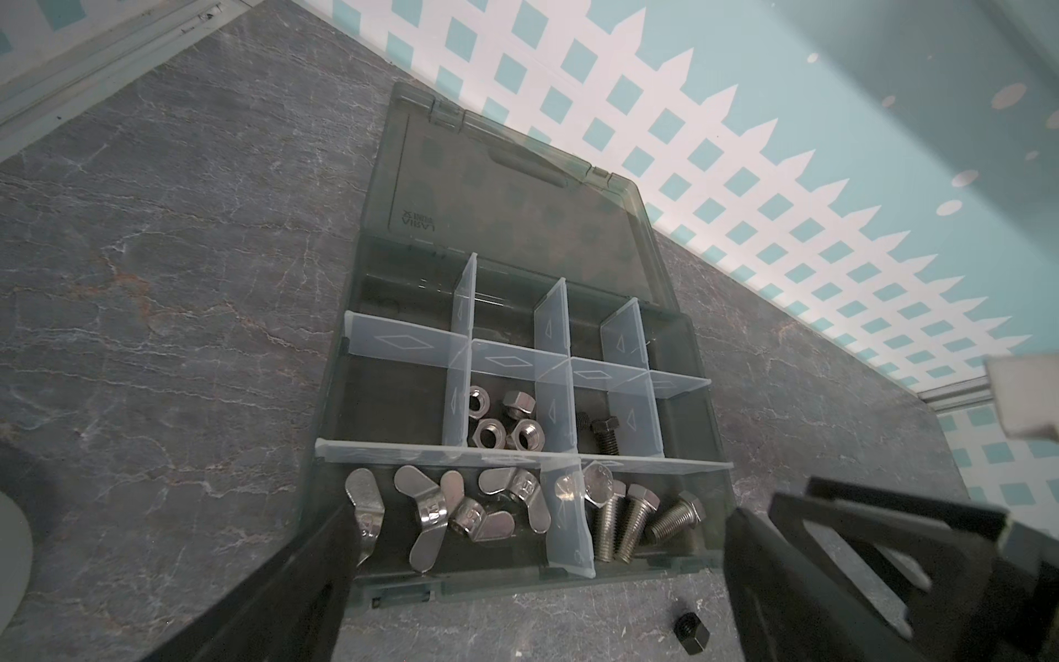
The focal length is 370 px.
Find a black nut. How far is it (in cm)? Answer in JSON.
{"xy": [689, 628], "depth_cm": 27.3}
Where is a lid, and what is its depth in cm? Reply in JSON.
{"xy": [472, 187], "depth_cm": 36.1}
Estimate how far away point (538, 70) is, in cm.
40.8
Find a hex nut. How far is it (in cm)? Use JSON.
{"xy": [520, 403], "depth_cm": 26.6}
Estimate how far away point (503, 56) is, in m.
0.405
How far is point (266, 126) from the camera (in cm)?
29.5
